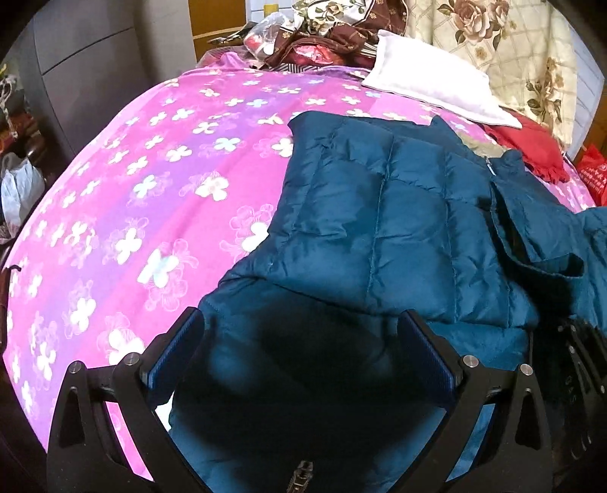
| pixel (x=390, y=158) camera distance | 0.194 m. |
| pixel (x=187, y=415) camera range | 0.095 m. |
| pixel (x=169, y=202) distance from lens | 0.223 m. |
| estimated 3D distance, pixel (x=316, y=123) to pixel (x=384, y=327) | 0.193 m. |
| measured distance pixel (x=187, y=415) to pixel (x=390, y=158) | 0.251 m. |
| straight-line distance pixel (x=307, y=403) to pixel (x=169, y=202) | 0.231 m. |
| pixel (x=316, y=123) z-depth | 0.210 m. |
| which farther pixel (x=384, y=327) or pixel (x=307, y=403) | Pixel (x=384, y=327). |
